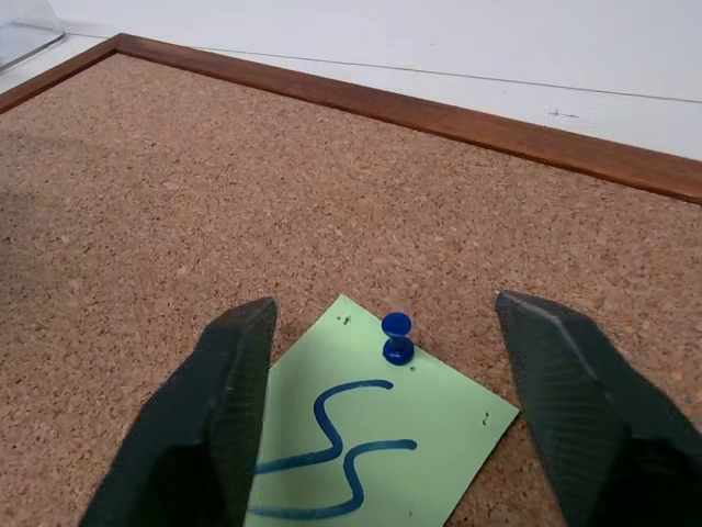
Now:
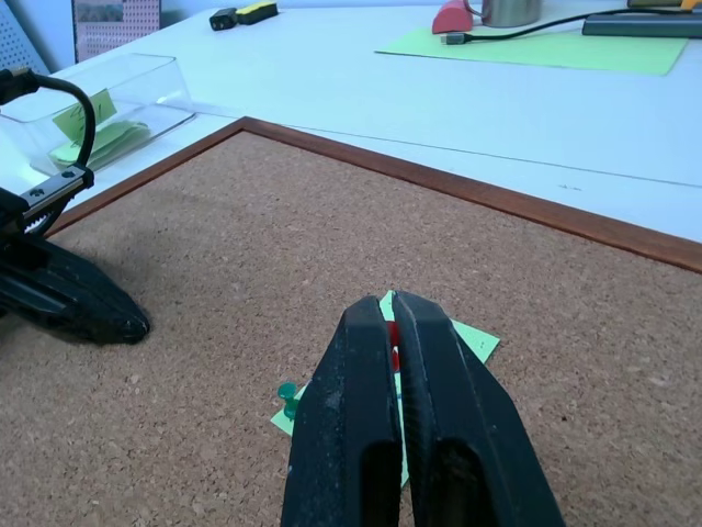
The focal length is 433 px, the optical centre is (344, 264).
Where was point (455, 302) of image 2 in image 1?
[412, 291]
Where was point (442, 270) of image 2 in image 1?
[390, 239]
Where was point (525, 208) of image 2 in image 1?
[505, 137]
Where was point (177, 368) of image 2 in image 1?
out of view
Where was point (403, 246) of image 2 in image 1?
[330, 204]
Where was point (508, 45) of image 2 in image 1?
out of view
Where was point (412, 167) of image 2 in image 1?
[344, 88]
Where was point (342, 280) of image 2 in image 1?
[238, 264]
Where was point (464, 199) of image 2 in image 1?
[417, 129]
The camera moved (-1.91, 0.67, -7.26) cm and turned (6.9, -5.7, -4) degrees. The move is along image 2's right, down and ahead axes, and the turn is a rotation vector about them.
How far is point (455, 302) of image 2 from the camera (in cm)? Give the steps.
In image 1: (412, 291)
Lens distortion: small
With the camera's turn undone = (412, 291) rotated by (-6.9, 5.7, 4) degrees = (454, 352)
Parallax in y = 352 - 302 = 50 px
Pixels from centre = 352 - 264 = 88 px
Depth = (focal length · move down - pixels from centre · move ahead) / parallax = (433 · 0.67 - 88 · (-7.26)) / 50 = (290.11 - (-638.88)) / 50 = 928.99 / 50 = 18.6 cm
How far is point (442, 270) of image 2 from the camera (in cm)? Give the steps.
In image 1: (390, 239)
Lens distortion: small
With the camera's turn undone = (390, 239) rotated by (-6.9, 5.7, 4) degrees = (434, 296)
Parallax in y = 296 - 270 = 26 px
Pixels from centre = 296 - 264 = 32 px
Depth = (focal length · move down - pixels from centre · move ahead) / parallax = (433 · 0.67 - 32 · (-7.26)) / 26 = (290.11 - (-232.32)) / 26 = 522.43 / 26 = 20.1 cm
